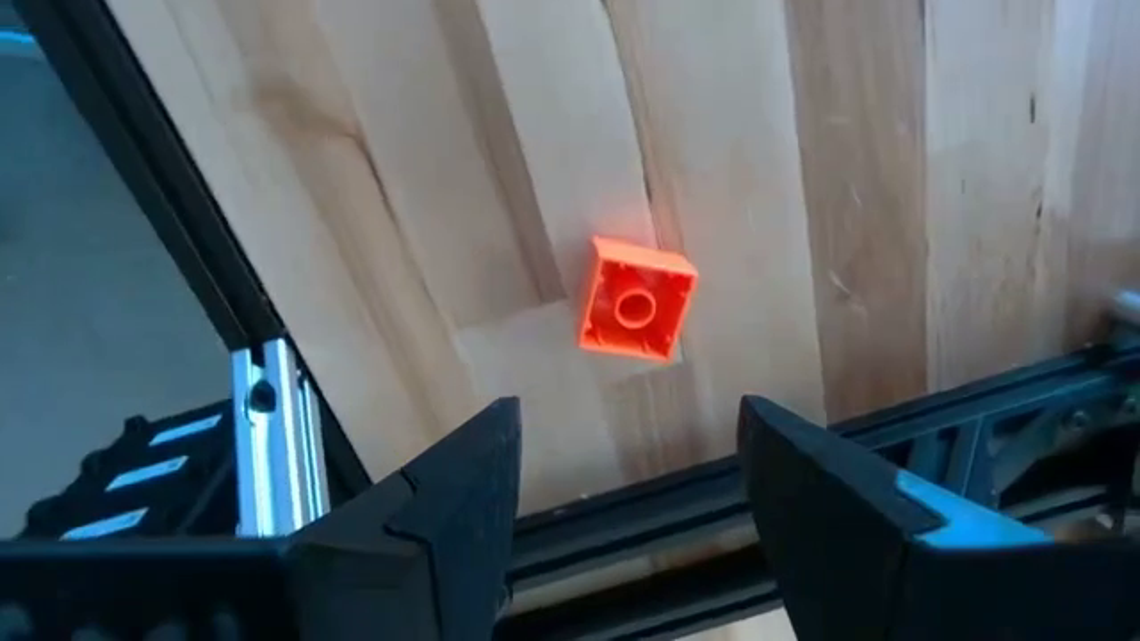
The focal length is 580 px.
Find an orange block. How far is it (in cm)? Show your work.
Position in the image: (643, 278)
Edge pixels: (629, 354), (647, 247)
Size in pixels = √((647 - 629)² + (354 - 247)²) = 109 px
Actual size ≈ 3.5 cm
Distance from the camera = focal length × actual size / size in pixels = 580 × 3.5 / 109 = 18.6 cm
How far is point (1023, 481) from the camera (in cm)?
24.1
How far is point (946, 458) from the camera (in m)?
0.217
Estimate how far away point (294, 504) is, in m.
0.181
